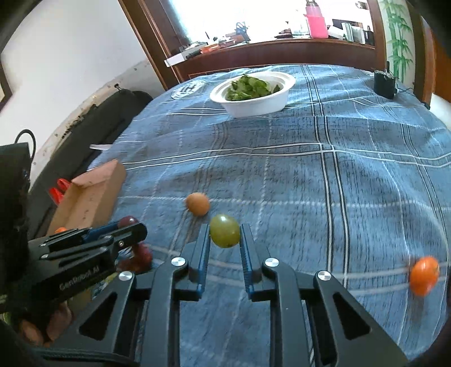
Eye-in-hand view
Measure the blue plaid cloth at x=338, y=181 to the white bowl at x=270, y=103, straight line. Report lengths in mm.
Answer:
About 146 millimetres, straight-line.
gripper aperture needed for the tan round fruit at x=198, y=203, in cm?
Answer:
About 2.5 centimetres.
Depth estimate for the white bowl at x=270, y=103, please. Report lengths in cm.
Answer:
The depth is 22.5 centimetres.
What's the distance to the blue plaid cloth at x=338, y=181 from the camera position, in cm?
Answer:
The camera is 15.1 centimetres from the blue plaid cloth at x=338, y=181.
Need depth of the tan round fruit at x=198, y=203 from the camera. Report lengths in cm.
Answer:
Its depth is about 17.4 centimetres.
